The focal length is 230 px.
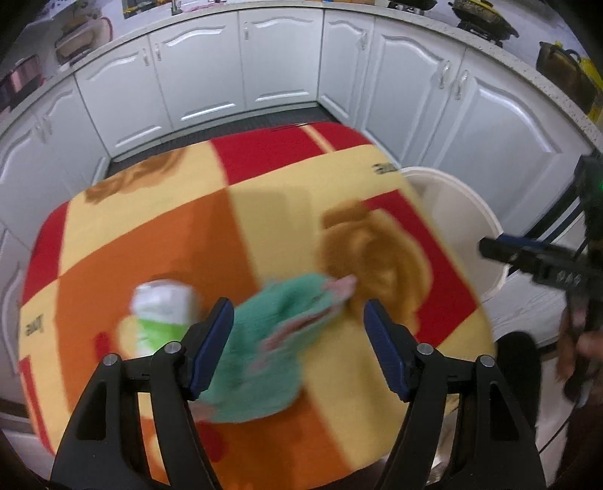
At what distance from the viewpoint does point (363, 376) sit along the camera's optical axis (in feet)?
0.483

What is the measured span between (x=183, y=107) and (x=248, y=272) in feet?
4.338

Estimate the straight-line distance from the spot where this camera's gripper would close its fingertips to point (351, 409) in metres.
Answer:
0.090

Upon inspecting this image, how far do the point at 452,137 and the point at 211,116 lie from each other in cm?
124.0

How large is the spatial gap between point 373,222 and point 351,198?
0.036 m

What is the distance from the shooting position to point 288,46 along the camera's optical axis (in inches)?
36.71

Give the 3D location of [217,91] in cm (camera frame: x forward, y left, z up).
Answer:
(104.1, 45.9, 87.3)

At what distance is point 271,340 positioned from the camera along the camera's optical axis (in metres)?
0.119

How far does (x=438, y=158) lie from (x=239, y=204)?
0.747m

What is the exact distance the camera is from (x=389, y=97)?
0.752 meters

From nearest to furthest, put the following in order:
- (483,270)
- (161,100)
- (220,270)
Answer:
1. (220,270)
2. (483,270)
3. (161,100)

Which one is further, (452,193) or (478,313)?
(452,193)

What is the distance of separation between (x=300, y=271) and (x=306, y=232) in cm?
3.9

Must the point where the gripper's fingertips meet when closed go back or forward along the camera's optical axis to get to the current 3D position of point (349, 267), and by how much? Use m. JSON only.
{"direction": "forward", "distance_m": 0.064}

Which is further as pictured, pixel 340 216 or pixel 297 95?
pixel 297 95

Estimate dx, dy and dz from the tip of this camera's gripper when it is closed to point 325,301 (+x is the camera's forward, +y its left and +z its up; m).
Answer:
(0.020, -0.018, -0.002)

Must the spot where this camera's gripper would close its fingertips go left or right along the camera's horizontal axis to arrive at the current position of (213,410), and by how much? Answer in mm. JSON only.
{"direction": "left", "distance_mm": 49}

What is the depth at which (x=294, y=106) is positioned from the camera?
1.311 metres

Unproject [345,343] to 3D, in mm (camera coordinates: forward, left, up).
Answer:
(161, -35, -73)

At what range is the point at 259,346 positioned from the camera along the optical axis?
11.9cm

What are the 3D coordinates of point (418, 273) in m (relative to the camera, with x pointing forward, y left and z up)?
(0.193, -0.110, -0.024)

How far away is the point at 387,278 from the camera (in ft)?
0.624

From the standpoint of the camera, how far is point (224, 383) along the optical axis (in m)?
0.105

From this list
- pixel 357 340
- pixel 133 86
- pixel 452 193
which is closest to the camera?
pixel 357 340

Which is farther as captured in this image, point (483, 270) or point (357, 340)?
point (483, 270)

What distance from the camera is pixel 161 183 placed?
242mm

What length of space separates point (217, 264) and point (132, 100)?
1.322 meters
